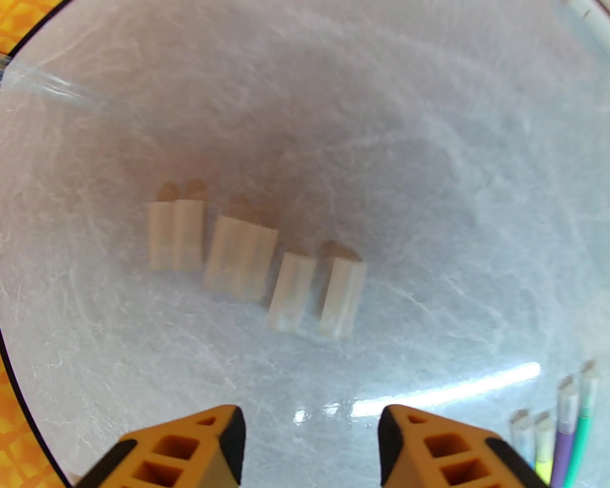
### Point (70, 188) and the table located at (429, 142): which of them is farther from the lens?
Point (70, 188).

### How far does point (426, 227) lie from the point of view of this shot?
15 centimeters.

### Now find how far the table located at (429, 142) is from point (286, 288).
10 centimeters.

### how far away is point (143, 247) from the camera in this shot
17 centimeters.

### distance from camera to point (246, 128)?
15 centimeters.

